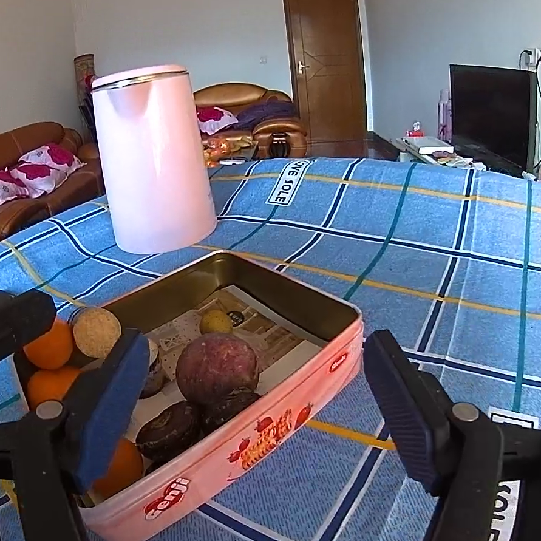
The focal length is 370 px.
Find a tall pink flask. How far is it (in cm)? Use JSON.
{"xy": [150, 146], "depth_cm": 39.2}
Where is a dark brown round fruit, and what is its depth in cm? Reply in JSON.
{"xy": [218, 365], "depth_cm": 19.7}
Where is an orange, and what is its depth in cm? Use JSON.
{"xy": [49, 351], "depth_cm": 19.7}
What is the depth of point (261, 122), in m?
3.34
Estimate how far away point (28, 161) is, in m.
2.42
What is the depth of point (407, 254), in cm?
35.9
